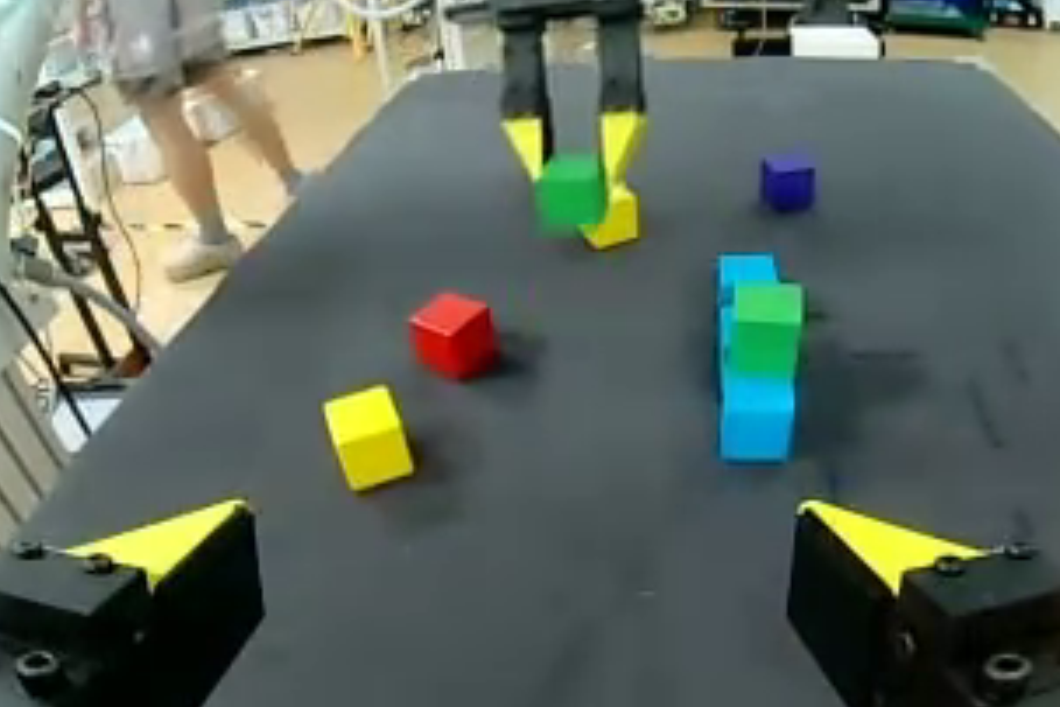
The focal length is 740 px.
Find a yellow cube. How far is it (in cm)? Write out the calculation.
Location: (362, 421)
Edge pixels: (354, 392), (384, 482)
Size in the image = sqrt((384 - 354)^2 + (482 - 392)^2) = 95 px
Real size ≈ 4.2 cm
Distance = focal length * real size / size in the image = 740 * 4.2 / 95 = 32.7 cm
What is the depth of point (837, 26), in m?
2.508
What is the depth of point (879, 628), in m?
0.072
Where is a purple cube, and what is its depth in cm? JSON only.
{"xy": [788, 176], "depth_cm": 48.2}
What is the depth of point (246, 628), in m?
0.097
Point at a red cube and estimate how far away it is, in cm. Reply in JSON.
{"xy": [453, 334], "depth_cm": 36.3}
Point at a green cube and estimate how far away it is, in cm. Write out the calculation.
Location: (764, 313)
Edge pixels: (764, 285), (764, 376)
Size in the image = 376 - 285 = 91 px
Real size ≈ 3.9 cm
Distance = focal length * real size / size in the image = 740 * 3.9 / 91 = 31.7 cm
